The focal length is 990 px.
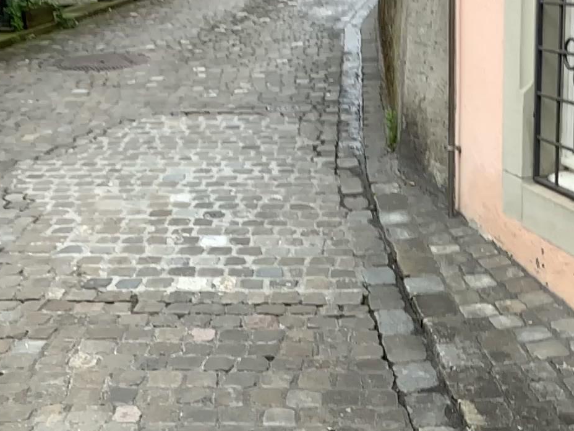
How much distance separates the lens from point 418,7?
4209 millimetres

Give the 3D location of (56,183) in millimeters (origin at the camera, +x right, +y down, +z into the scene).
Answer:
(-1029, -143, 4395)

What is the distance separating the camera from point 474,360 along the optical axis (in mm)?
2750

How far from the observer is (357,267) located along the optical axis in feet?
11.2

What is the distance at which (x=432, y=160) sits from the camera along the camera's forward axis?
412 cm

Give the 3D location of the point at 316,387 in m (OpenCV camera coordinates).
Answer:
(0.08, 0.47, 2.72)

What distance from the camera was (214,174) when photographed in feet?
14.5

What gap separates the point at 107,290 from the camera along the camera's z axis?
3.33m

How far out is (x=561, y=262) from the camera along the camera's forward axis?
3.04m

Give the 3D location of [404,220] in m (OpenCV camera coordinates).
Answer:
(0.44, 0.02, 3.74)

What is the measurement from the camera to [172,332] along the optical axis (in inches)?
120

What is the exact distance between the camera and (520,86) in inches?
128
